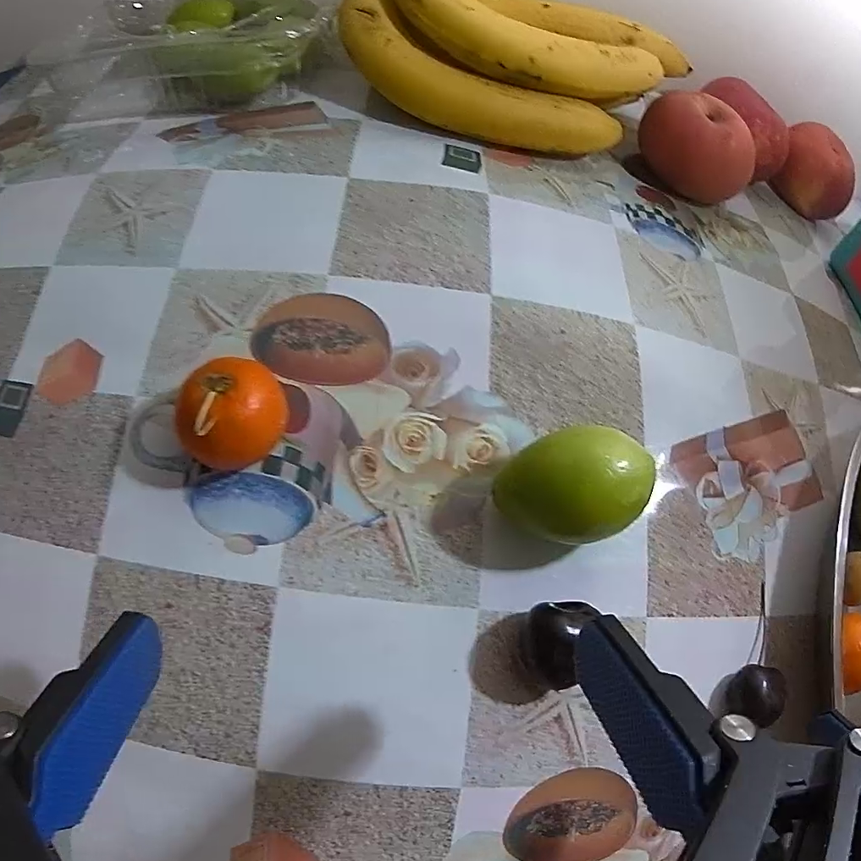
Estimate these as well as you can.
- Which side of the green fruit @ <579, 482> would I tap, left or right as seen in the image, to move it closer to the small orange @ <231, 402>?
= right
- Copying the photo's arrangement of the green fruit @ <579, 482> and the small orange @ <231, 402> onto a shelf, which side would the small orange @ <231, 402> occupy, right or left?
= left
